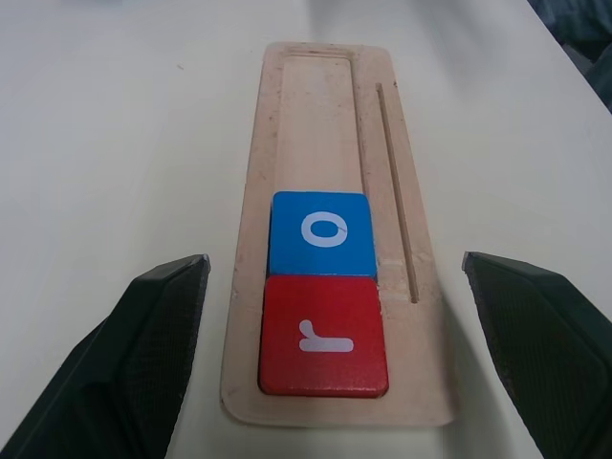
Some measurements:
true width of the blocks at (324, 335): 0.03 meters
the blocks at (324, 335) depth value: 0.10 meters
